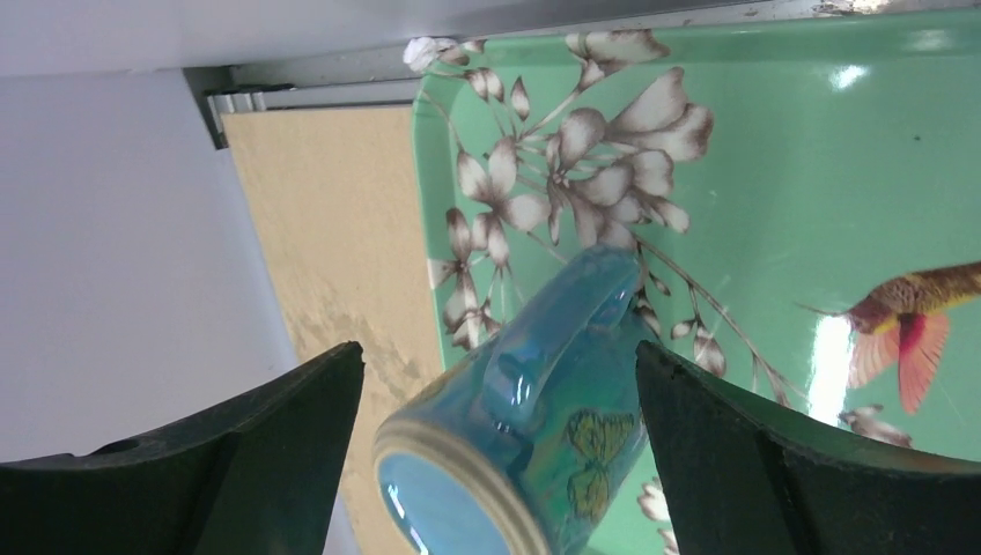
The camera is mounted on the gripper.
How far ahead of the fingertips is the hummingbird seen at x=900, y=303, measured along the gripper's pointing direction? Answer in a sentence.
Moving straight along its axis, the tool tip reaches the level of the hummingbird seen at x=900, y=303 after 27 millimetres.
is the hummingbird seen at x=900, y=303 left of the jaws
No.
